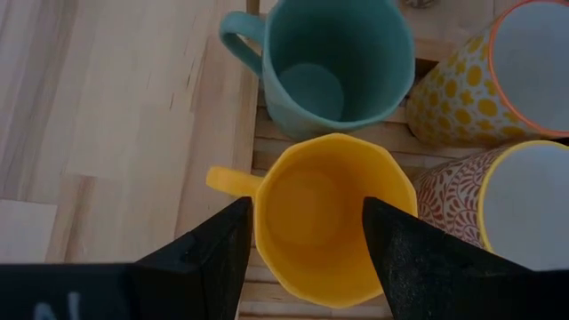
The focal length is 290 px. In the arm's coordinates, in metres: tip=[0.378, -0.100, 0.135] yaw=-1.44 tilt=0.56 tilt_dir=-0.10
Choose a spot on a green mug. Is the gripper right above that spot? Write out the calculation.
Green mug: at (334, 67)
Spot straight below the gripper: (278, 215)
Error right in the image ≈ 0.044 m
Error up in the image ≈ 0.122 m
Image right, in the arm's axes = (cos(yaw), sin(yaw)) = (cos(-1.44), sin(-1.44)) = (0.130, -0.991)
Image up, in the arm's axes = (-sin(yaw), cos(yaw)) = (0.991, 0.130)
Move = error right × image right + error up × image up = 0.044 × (0.130, -0.991) + 0.122 × (0.991, 0.130) = (0.127, -0.028) m
New position = tip + move = (0.378, -0.100) + (0.127, -0.028) = (0.505, -0.128) m
Distance to move = √(0.127² + (-0.028)²) = 0.130 m
Lined up (within 0.02 m)? 0.130 ≥ 0.02, so no
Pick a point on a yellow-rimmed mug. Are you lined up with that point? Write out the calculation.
Yellow-rimmed mug: at (334, 169)
Spot straight below the gripper: (278, 215)
Error right in the image ≈ 0.039 m
Error up in the image ≈ 0.034 m
Image right, in the arm's axes = (cos(yaw), sin(yaw)) = (cos(-1.44), sin(-1.44)) = (0.130, -0.991)
Image up, in the arm's axes = (-sin(yaw), cos(yaw)) = (0.991, 0.130)
Move = error right × image right + error up × image up = 0.039 × (0.130, -0.991) + 0.034 × (0.991, 0.130) = (0.039, -0.034) m
New position = tip + move = (0.378, -0.100) + (0.039, -0.034) = (0.417, -0.134) m
Distance to move = √(0.039² + (-0.034)²) = 0.052 m
Lined up (within 0.02 m)? 0.052 ≥ 0.02, so no
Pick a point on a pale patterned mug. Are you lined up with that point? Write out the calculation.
Pale patterned mug: at (492, 198)
Spot straight below the gripper: (278, 215)
Error right in the image ≈ 0.110 m
Error up in the image ≈ 0.008 m
Image right, in the arm's axes = (cos(yaw), sin(yaw)) = (cos(-1.44), sin(-1.44)) = (0.130, -0.991)
Image up, in the arm's axes = (-sin(yaw), cos(yaw)) = (0.991, 0.130)
Move = error right × image right + error up × image up = 0.110 × (0.130, -0.991) + 0.008 × (0.991, 0.130) = (0.022, -0.108) m
New position = tip + move = (0.378, -0.100) + (0.022, -0.108) = (0.400, -0.208) m
Distance to move = √(0.022² + (-0.108)²) = 0.110 m
Lined up (within 0.02 m)? 0.110 ≥ 0.02, so no
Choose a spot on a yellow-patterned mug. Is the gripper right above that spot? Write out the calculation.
Yellow-patterned mug: at (489, 100)
Spot straight below the gripper: (278, 215)
Error right in the image ≈ 0.115 m
Error up in the image ≈ 0.066 m
Image right, in the arm's axes = (cos(yaw), sin(yaw)) = (cos(-1.44), sin(-1.44)) = (0.130, -0.991)
Image up, in the arm's axes = (-sin(yaw), cos(yaw)) = (0.991, 0.130)
Move = error right × image right + error up × image up = 0.115 × (0.130, -0.991) + 0.066 × (0.991, 0.130) = (0.080, -0.105) m
New position = tip + move = (0.378, -0.100) + (0.080, -0.105) = (0.458, -0.205) m
Distance to move = √(0.080² + (-0.105)²) = 0.132 m
Lined up (within 0.02 m)? 0.132 ≥ 0.02, so no
